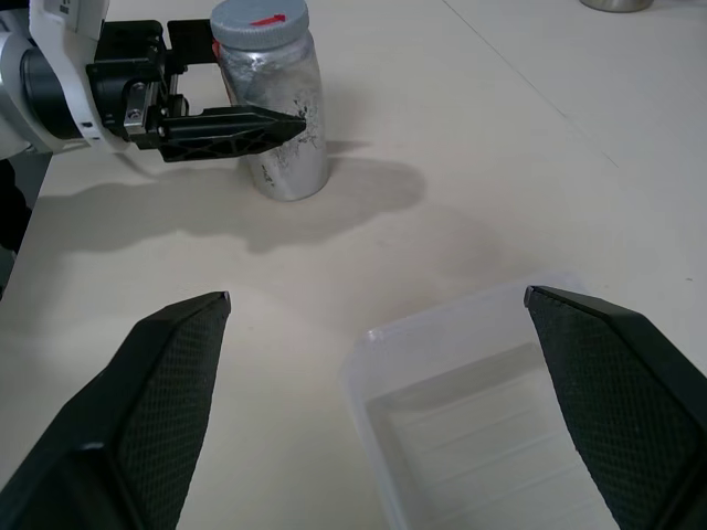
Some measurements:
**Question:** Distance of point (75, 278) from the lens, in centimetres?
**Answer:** 27.8 cm.

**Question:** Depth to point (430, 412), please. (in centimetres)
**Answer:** It's roughly 20.6 cm from the lens.

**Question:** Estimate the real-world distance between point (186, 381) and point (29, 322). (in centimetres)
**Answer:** It's about 24.5 cm.

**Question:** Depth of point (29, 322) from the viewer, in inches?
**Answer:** That's 10.2 in.

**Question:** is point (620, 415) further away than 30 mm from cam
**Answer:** Yes.

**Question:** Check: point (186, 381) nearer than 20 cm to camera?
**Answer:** Yes.

